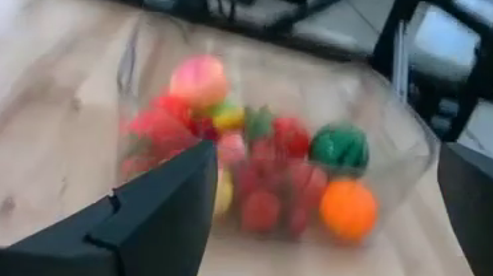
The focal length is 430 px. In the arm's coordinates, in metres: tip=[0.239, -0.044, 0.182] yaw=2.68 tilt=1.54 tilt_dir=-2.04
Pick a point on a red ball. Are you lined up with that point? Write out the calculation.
Red ball: pixel (262, 206)
Going straight down, the gripper lands: below the picture
Error right in the picture ≈ 0.017 m
Error up in the picture ≈ 0.178 m
Picture right, in the arm's axes = (cos(yaw), sin(yaw)) = (cos(2.68), sin(2.68)) = (-0.895, 0.445)
Picture up, in the arm's axes = (-sin(yaw), cos(yaw)) = (-0.445, -0.895)
Move = error right × picture right + error up × picture up = 0.017 × (-0.895, 0.445) + 0.178 × (-0.445, -0.895) = (-0.094, -0.152) m
Goal = tip + move = (0.239, -0.044) + (-0.094, -0.152) = (0.145, -0.196) m
Distance to move = √((-0.094)² + (-0.152)²) = 0.179 m
Lined up (within 0.02 m)? 0.179 ≥ 0.02, so no
